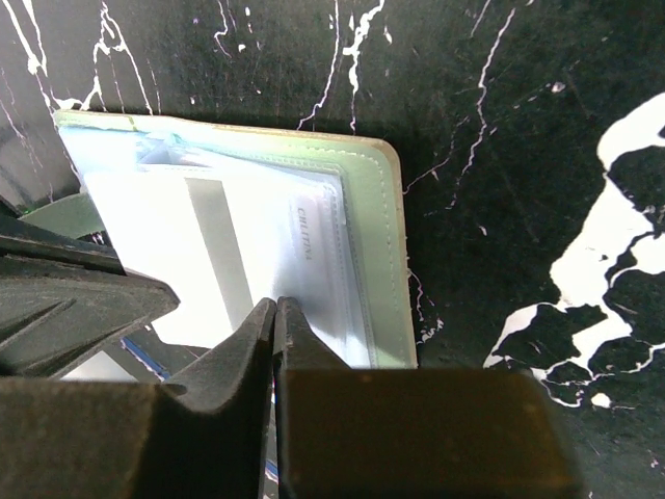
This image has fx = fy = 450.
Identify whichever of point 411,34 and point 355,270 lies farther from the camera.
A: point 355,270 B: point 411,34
A
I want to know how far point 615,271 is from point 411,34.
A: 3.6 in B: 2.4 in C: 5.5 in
B
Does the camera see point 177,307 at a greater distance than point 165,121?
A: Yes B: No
A
